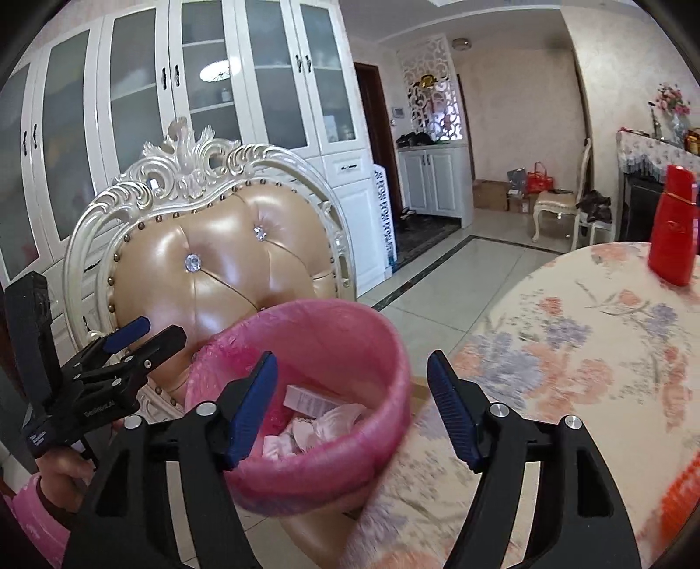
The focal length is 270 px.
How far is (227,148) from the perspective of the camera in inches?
15.74

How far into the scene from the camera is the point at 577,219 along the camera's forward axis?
1.661m

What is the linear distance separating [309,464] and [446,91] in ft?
11.582

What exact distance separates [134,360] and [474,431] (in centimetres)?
17.9

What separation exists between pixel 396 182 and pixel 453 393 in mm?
3394

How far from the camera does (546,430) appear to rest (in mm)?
63

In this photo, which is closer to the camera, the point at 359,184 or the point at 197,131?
the point at 197,131

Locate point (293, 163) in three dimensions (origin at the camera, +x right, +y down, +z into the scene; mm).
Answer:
(-117, -251, 487)

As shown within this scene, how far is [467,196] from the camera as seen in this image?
2.901m

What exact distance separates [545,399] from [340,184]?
5.297 feet

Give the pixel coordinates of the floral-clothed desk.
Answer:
[591, 350]

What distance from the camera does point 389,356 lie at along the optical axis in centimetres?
26.5

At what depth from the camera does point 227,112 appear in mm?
1010

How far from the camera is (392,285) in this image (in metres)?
2.055

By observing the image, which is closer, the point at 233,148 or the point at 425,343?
the point at 233,148

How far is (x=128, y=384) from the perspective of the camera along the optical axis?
0.102m

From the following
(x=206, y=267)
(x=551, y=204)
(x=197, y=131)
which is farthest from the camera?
(x=551, y=204)

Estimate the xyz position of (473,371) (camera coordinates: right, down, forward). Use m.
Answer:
(0.126, 0.085, 0.252)
